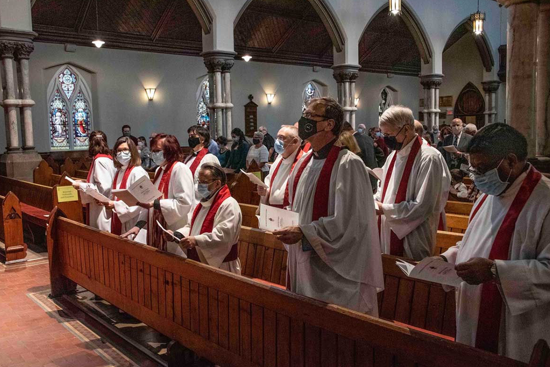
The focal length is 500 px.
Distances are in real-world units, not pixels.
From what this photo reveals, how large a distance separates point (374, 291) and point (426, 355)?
2.41 feet

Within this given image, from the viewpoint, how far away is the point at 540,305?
1.90 meters

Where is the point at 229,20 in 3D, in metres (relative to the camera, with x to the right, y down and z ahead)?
(-1.07, -3.87, 11.95)

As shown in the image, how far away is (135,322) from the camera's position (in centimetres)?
453

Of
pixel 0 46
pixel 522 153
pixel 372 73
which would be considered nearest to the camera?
pixel 522 153

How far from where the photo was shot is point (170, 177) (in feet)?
13.8

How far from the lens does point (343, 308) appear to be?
7.48 ft

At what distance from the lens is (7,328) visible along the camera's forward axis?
441cm

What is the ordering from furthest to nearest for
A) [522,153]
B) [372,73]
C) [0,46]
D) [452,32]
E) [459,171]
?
1. [372,73]
2. [452,32]
3. [0,46]
4. [459,171]
5. [522,153]

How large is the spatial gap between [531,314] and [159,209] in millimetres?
2864

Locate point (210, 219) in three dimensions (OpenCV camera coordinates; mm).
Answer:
(-442, 247, 3473)

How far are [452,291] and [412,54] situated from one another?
2049 cm

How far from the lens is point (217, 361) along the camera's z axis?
315 cm

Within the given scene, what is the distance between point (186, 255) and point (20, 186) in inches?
250

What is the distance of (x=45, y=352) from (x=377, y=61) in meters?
19.7

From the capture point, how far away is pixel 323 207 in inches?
103

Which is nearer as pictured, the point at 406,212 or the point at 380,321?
the point at 380,321

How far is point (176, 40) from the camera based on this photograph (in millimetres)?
16067

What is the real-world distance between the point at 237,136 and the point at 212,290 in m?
6.98

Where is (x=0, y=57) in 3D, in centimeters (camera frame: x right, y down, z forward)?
(-508, -233, 935)

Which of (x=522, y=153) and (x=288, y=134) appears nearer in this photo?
(x=522, y=153)

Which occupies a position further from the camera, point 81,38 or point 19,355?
point 81,38

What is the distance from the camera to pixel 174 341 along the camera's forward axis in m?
3.54
